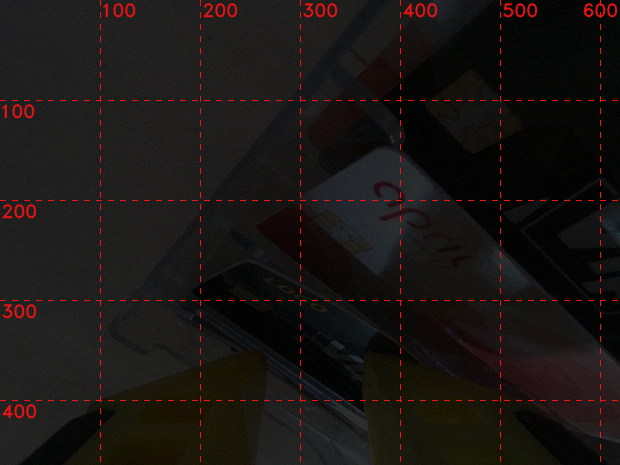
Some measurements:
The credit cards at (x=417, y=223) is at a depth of 2.2 inches.
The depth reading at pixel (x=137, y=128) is 5.0 inches.
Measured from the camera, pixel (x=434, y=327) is 3.2 inches away.
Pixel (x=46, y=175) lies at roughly 4.9 inches from the camera.
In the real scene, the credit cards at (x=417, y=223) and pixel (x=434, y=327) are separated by 1.3 inches, point to point.
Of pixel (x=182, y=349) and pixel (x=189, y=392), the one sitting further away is pixel (x=182, y=349).
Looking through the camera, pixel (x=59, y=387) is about 5.4 inches away.
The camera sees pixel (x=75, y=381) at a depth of 5.4 inches.
